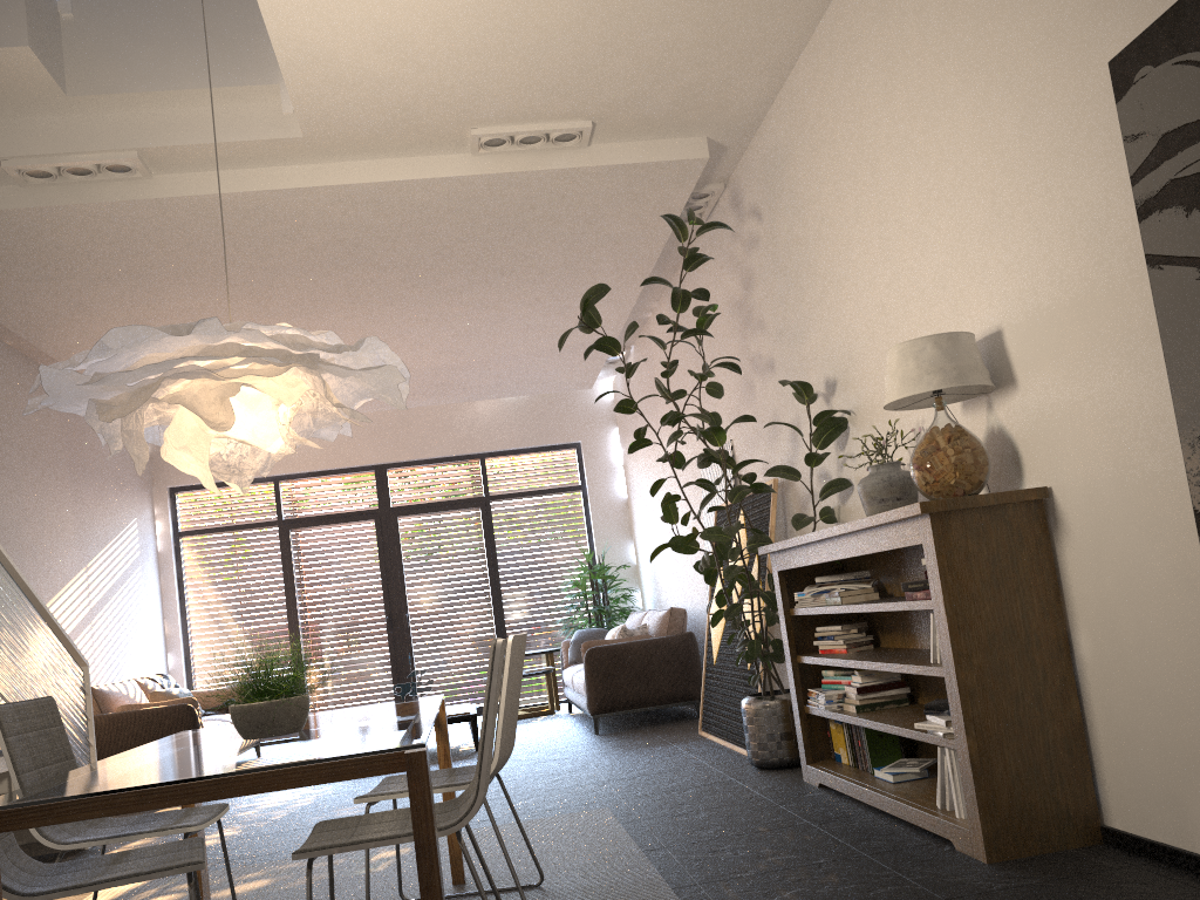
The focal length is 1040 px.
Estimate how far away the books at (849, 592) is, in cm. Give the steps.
Edge pixels: (828, 594), (875, 592)
True size ≈ 21.5 cm
Size in pixels = √((875 − 828)² + (594 − 592)²) = 47 px
Distance = focal length × true size ÷ size in pixels = 1040 × 21.5 ÷ 47 = 475.7 cm
